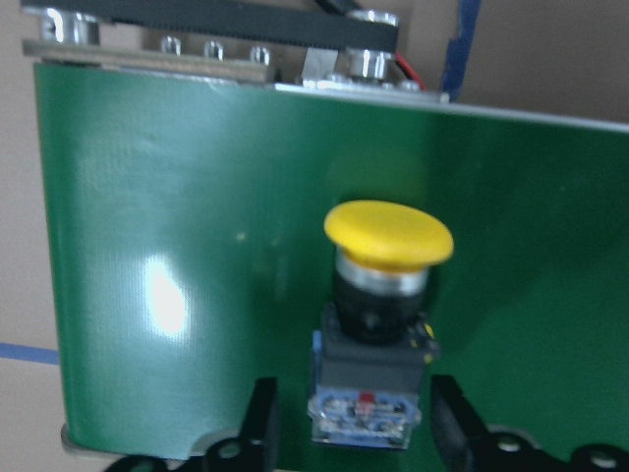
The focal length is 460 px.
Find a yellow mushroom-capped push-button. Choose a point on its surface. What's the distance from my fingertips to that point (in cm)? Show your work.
Where the fingertips would meet: pixel (352, 401), depth ≈ 16.0 cm
Yellow mushroom-capped push-button: pixel (387, 236), depth ≈ 13.6 cm
Ahead = object depth - fingertip depth = 13.6 - 16.0 = -2.4 cm
Right of the fingertips ≈ 0.9 cm
Down from the fingertips ≈ -5.8 cm
Distance = sqrt(ahead^2 + right^2 + down^2) = sqrt((-2.4)^2 + 0.9^2 + (-5.8)^2) = 6.3 cm
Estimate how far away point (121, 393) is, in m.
0.178
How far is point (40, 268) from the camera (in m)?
0.248
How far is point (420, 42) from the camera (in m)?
0.210
